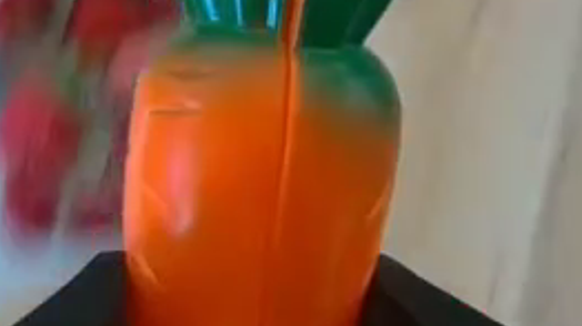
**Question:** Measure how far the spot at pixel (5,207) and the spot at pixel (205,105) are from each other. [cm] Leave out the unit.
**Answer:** 22.8

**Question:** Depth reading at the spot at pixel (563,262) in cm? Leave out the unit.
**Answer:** 34.9

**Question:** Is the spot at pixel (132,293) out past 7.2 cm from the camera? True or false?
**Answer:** True

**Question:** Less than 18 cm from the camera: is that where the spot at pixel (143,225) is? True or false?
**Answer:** True

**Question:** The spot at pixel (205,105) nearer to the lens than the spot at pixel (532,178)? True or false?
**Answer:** True

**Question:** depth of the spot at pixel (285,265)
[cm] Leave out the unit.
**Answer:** 8.8

